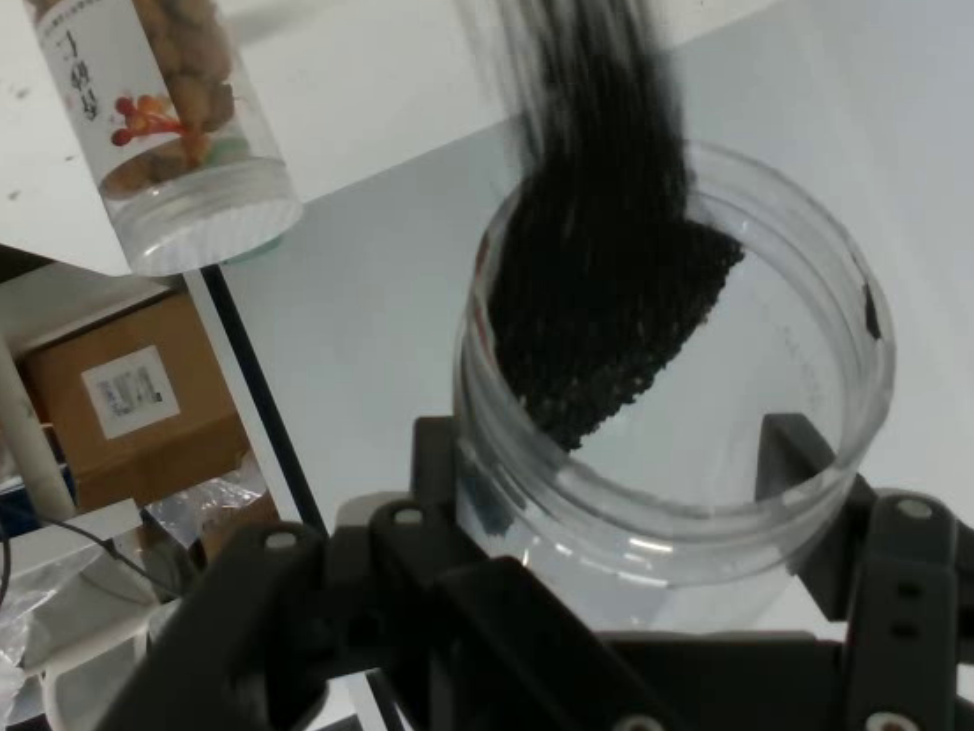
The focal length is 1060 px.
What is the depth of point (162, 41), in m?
0.357
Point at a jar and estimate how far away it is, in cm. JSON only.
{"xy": [143, 62], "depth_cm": 35.2}
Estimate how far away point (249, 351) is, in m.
1.035
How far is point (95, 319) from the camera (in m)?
1.356
